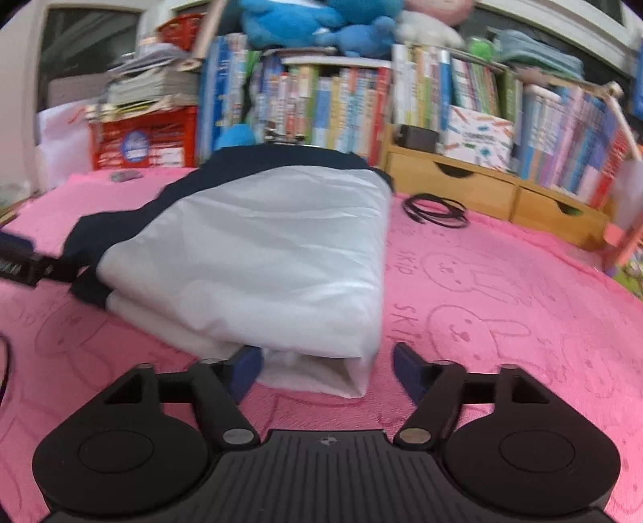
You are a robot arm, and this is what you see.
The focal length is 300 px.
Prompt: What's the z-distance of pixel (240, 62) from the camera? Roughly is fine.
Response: 44 cm.

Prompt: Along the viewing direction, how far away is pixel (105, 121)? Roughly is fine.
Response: 44 cm.

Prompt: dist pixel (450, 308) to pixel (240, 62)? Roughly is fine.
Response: 54 cm.

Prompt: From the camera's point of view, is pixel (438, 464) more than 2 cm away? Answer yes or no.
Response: Yes.

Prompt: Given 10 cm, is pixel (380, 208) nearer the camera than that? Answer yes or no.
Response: No.

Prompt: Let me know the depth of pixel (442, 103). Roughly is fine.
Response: 46 cm.

